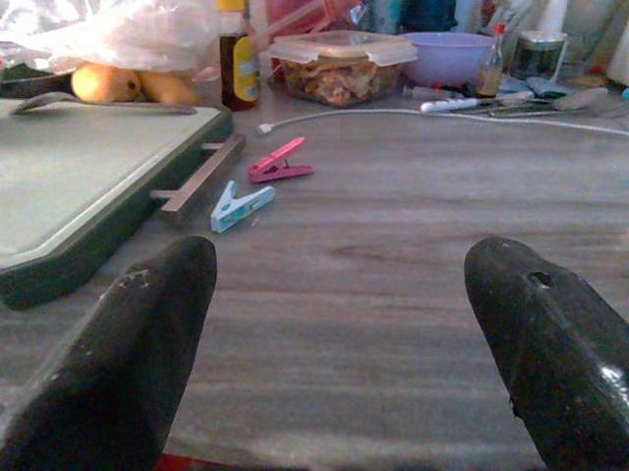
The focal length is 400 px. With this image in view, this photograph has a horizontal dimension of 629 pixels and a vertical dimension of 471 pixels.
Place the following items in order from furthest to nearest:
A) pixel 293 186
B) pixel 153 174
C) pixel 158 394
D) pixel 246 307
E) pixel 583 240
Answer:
pixel 293 186
pixel 153 174
pixel 583 240
pixel 246 307
pixel 158 394

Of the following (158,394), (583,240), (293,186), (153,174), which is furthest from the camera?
(293,186)

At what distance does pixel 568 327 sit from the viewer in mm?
62

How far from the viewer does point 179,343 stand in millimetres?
78

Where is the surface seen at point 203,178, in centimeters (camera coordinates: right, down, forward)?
(-7.7, -3.8, 26.9)

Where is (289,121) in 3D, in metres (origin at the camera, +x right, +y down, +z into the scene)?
(-0.030, -0.119, 0.418)

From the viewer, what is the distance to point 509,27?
22.40 inches

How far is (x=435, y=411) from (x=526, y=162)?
0.263 metres

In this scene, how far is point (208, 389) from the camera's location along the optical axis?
0.502ft

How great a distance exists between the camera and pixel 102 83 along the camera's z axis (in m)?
0.409

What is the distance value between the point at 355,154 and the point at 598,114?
1.011ft

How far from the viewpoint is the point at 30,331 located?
0.575ft

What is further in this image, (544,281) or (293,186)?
(293,186)

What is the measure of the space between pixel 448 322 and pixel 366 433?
6.7 centimetres

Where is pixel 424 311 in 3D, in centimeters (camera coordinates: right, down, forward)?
(5.0, 3.6, 18.8)

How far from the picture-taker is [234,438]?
0.453ft

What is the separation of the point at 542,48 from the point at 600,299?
1.926 feet

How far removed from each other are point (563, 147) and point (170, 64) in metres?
0.388

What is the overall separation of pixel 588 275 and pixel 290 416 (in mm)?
173

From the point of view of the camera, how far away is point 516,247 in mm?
90

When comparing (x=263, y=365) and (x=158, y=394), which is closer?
(x=158, y=394)

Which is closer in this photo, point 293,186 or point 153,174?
point 153,174

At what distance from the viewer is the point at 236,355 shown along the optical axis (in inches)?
6.54
